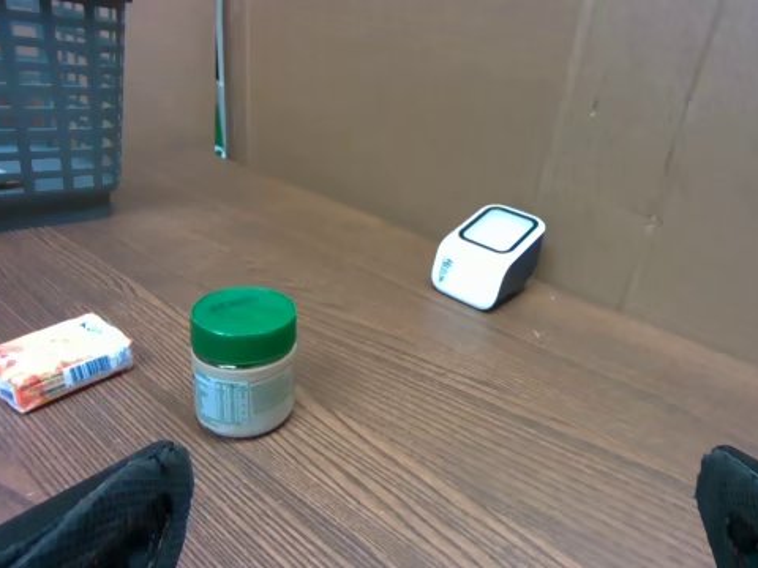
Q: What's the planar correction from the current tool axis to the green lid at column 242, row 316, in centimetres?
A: Left 13.9 centimetres; down 8.6 centimetres
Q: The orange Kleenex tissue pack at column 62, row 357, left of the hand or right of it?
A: Left
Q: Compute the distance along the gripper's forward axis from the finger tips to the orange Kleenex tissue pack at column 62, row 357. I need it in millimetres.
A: 226 millimetres
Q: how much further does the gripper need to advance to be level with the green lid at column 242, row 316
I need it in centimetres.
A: 21.8 centimetres
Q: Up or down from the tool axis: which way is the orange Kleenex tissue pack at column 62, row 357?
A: Down
